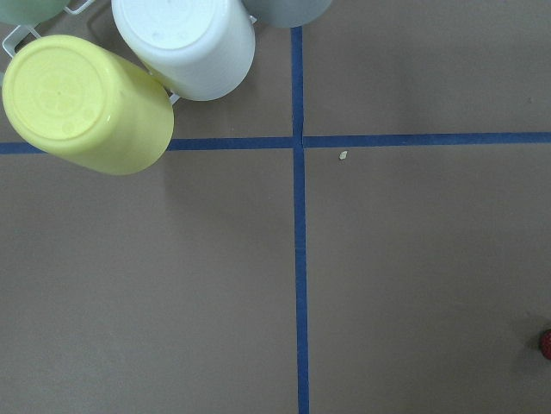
[INFO] point (248, 147) distance from viewpoint: 35 cm
[INFO] point (288, 66)–point (453, 106) distance: 15 cm
[INFO] viewer distance to point (453, 106): 35 cm
[INFO] point (525, 347) depth estimate: 36 cm
[INFO] point (170, 277) range from camera: 35 cm
[INFO] point (288, 66) observed depth: 34 cm
[INFO] dist point (525, 347) to point (248, 147): 31 cm
[INFO] depth reading for point (506, 392): 36 cm
